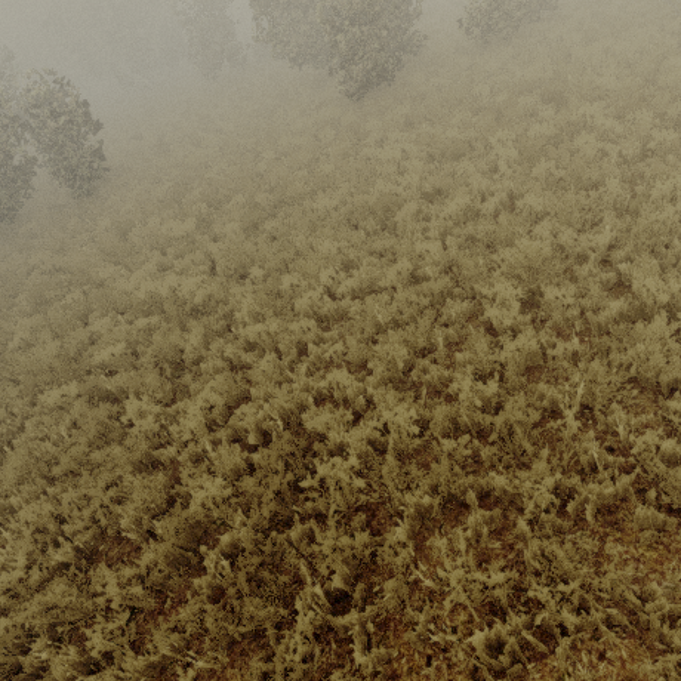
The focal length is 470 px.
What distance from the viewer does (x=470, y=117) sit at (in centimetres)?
1159

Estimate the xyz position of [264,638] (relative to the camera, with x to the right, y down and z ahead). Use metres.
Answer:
(-0.68, 2.72, 4.68)

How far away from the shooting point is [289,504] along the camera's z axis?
5371mm

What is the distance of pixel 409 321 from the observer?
697cm

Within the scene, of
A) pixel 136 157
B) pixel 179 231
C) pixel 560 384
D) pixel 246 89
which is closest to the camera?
pixel 560 384

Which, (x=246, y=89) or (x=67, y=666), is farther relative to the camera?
(x=246, y=89)

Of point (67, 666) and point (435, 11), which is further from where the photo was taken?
point (435, 11)

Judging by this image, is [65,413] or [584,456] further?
[65,413]

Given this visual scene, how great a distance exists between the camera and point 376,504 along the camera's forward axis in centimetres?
525

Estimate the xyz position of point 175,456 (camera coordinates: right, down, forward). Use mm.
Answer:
(-2218, 1540, 6749)

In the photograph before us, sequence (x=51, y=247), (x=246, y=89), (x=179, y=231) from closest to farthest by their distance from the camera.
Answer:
(x=179, y=231) < (x=51, y=247) < (x=246, y=89)

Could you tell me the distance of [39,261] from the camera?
1371cm

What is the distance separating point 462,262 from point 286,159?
9.43 metres

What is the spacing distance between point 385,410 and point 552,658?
2.78 metres

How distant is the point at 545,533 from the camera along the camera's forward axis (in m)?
4.32

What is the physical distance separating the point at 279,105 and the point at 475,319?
698 inches

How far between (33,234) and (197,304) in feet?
39.6

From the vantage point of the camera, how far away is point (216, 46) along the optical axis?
28.7m

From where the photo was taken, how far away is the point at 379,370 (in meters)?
6.18

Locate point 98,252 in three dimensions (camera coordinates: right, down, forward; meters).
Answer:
(-6.19, -2.32, 12.43)

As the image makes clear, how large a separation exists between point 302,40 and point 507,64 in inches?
375

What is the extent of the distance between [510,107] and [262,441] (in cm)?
975

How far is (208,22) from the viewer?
94.3 ft
